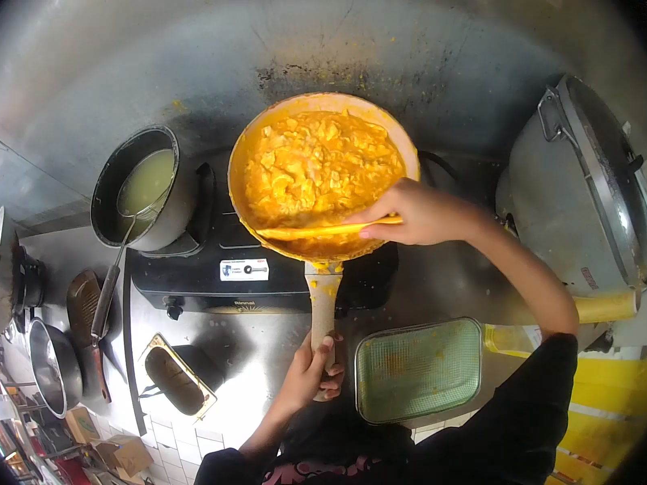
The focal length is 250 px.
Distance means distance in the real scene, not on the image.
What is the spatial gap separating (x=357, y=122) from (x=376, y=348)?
465 mm

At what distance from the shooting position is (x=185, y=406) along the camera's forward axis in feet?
1.132

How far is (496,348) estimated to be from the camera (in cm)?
45.2

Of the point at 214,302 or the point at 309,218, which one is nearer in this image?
the point at 309,218

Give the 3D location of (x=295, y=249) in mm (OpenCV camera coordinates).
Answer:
(-42, 10, 372)

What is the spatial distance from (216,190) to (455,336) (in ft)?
2.055

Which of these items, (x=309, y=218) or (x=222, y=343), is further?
(x=222, y=343)

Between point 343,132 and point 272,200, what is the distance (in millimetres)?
175

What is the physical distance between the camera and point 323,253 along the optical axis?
37.0cm

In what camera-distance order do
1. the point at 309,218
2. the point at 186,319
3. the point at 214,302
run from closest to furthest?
the point at 309,218 < the point at 214,302 < the point at 186,319

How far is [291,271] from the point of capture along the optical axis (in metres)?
0.442

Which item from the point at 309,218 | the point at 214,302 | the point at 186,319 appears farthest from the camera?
the point at 186,319

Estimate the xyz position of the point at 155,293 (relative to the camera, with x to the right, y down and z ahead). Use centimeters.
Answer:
(-36.8, 11.6, 45.0)

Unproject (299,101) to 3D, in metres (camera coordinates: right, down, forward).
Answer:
(-0.043, -0.263, 0.410)

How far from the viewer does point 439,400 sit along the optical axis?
1.427 feet

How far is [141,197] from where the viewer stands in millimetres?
403

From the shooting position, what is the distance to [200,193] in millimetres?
471

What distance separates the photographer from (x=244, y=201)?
14.79 inches

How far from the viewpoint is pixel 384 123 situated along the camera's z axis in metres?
0.405

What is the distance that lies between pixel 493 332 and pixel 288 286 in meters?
0.488

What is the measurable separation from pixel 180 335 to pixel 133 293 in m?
0.204

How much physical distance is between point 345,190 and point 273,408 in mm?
334
